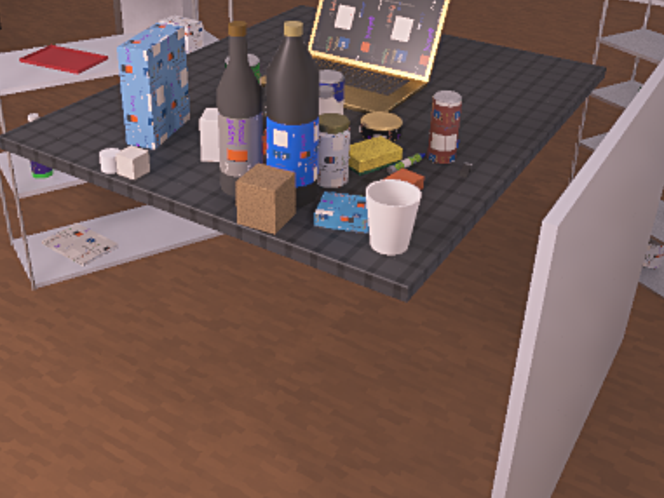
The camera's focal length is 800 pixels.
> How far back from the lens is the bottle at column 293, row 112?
1.28 m
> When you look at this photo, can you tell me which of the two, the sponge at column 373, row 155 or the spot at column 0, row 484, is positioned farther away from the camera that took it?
The spot at column 0, row 484
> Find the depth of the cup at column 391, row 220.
1.22 m
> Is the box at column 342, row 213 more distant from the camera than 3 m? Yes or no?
No
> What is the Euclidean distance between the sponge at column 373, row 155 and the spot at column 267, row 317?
1.01 m
